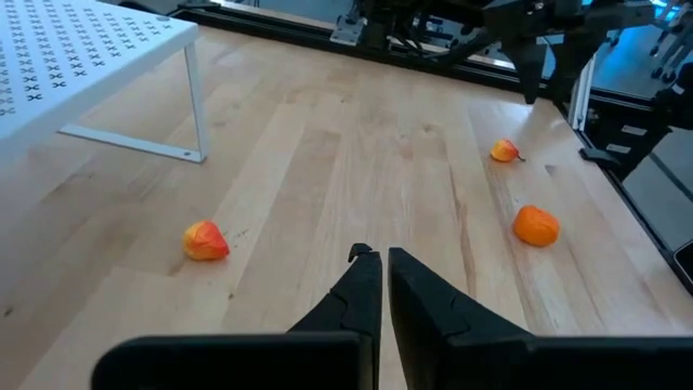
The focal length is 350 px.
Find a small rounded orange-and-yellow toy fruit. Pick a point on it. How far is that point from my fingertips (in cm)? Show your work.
Where the fingertips would meet: pixel (381, 259), depth ≈ 11.0 cm
Small rounded orange-and-yellow toy fruit: pixel (206, 247), depth ≈ 26.8 cm
Forward = object depth - fingertip depth = 26.8 - 11.0 = 15.8 cm
Right of the fingertips ≈ -12.0 cm
Down from the fingertips ≈ 1.8 cm
Straight-line distance = √(forward² + right² + down²) = √(15.8² + (-12.0)² + 1.8²) = 19.9 cm
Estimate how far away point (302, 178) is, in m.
0.376
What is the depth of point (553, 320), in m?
0.291
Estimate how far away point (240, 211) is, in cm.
32.4
